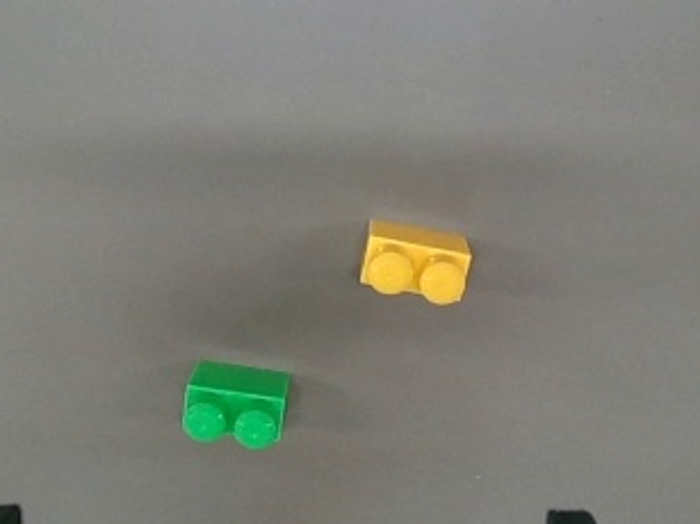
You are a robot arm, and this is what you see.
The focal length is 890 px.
Q1. If this image were projected onto a thin translucent screen, which side of the yellow block at 407,258 would the green brick at 233,399 seem to be on, left or right, to someone standing beside the projector?
A) right B) left
A1. B

Q2. Which direction, left or right, should a viewer glance to move from the yellow block at 407,258 over to the green brick at 233,399 in this picture?
A) left B) right
A2. A

